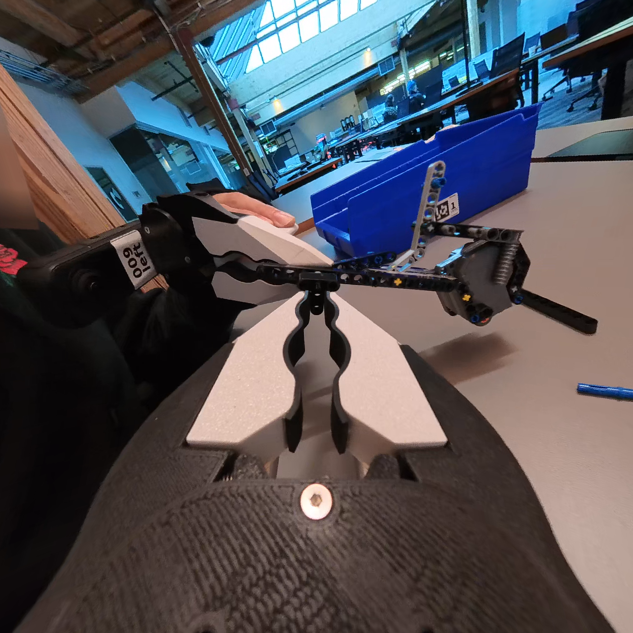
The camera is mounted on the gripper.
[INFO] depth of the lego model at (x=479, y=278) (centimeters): 16.2
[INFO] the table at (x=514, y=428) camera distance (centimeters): 15.0
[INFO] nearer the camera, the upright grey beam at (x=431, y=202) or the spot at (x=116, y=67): upright grey beam at (x=431, y=202)
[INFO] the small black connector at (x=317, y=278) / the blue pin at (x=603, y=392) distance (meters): 0.166
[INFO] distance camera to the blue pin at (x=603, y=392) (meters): 0.143
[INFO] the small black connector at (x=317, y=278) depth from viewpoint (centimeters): 14.5
